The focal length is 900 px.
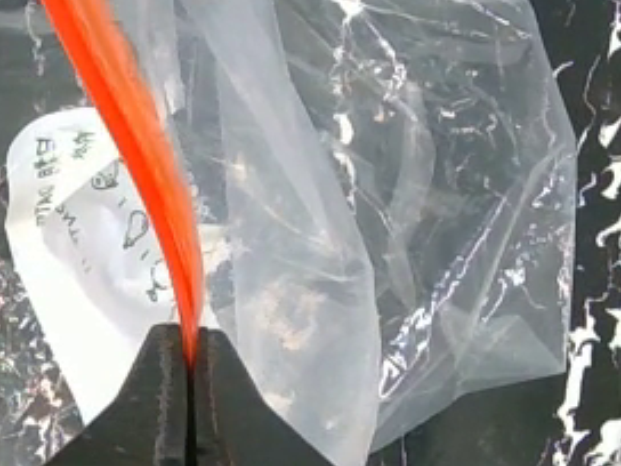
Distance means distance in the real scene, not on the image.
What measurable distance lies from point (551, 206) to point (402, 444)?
0.103m

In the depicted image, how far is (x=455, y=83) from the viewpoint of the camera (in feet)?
1.088

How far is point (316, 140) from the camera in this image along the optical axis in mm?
319

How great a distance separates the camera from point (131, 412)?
0.104 m

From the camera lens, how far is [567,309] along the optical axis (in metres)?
0.344

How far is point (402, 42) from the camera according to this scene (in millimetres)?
326

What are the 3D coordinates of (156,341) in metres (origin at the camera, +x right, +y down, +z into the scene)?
(-0.024, 0.017, 0.135)

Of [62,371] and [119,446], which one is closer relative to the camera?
[119,446]

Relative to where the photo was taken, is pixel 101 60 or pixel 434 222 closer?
pixel 101 60

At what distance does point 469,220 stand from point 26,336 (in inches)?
6.47

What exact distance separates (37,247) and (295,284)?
9.1 cm

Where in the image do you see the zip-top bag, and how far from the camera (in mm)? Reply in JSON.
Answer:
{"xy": [375, 87], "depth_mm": 325}

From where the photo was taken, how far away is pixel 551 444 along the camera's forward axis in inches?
13.54

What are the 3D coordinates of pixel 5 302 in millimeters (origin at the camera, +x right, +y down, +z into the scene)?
(-107, 24, 305)

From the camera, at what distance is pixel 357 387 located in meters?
0.320

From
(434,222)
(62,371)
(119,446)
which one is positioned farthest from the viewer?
(434,222)

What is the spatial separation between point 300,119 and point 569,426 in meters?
0.152

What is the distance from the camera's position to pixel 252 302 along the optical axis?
30.6 cm
